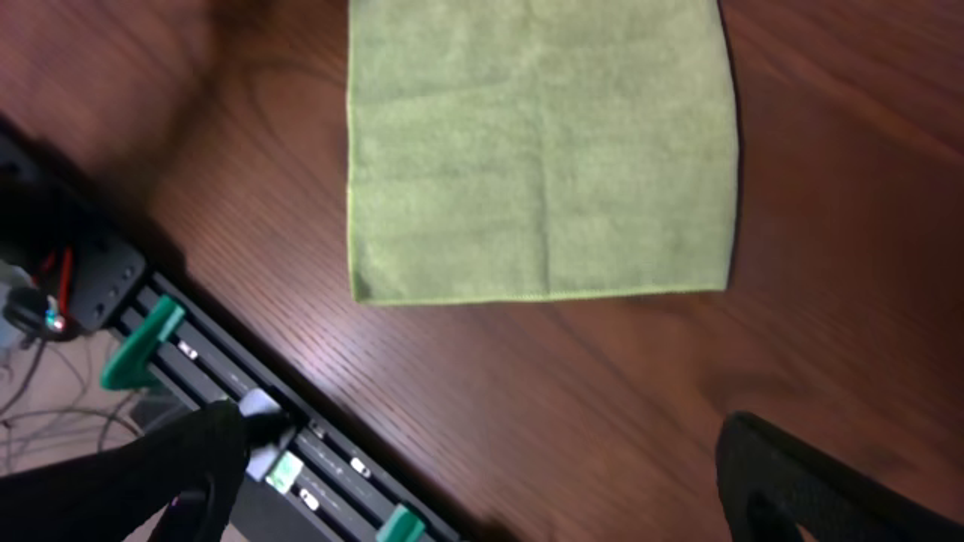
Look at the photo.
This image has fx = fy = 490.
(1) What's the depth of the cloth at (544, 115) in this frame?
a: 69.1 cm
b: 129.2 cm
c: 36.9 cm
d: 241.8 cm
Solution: c
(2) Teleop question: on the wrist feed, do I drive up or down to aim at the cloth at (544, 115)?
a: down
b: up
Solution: b
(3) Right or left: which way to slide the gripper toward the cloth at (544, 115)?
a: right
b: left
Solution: a
